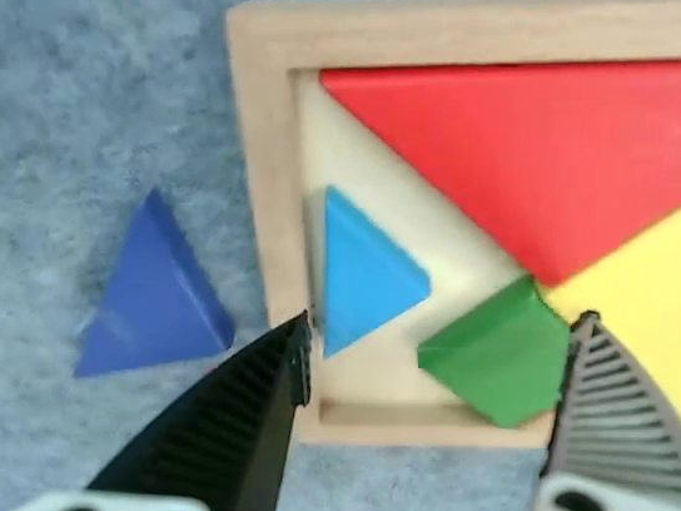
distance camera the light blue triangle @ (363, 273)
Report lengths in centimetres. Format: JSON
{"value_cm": 12.8}
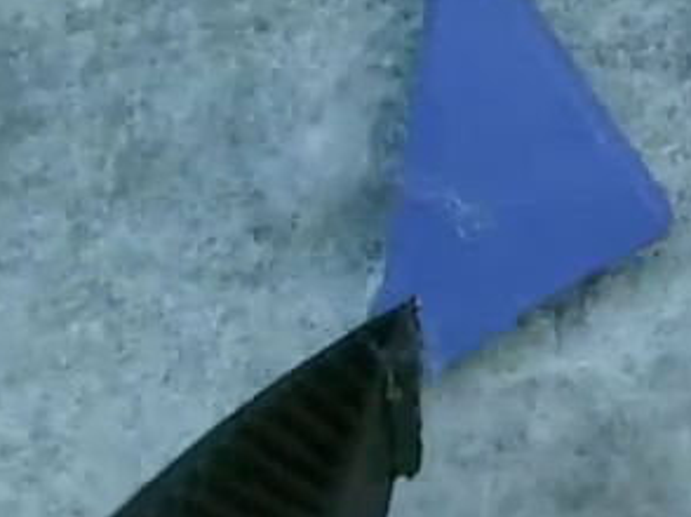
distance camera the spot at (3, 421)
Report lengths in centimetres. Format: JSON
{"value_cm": 16.3}
